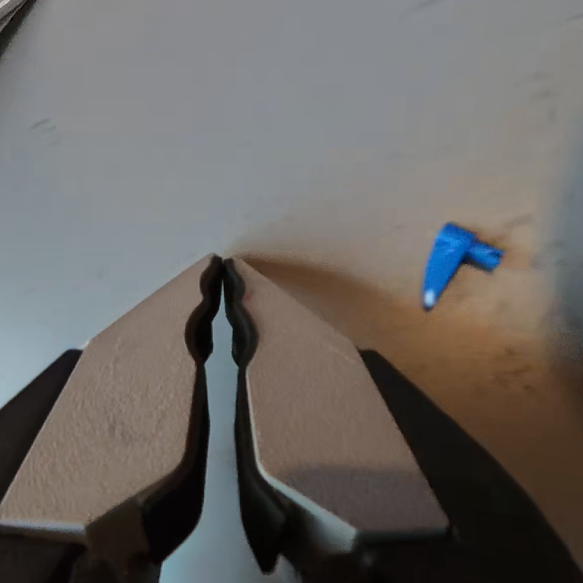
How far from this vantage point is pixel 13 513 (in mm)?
60

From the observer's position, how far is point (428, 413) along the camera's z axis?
0.280ft

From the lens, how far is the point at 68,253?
0.561ft

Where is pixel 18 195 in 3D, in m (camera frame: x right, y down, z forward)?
(-0.114, -0.040, 0.184)

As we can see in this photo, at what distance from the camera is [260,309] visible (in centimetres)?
10.7

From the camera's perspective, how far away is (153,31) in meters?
0.185

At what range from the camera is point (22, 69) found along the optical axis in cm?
19.9

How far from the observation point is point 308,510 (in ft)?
0.218

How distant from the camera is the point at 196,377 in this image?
0.090m

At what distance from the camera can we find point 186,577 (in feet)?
0.440

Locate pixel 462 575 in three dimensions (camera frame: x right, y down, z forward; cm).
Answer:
(2.0, 3.5, 6.2)
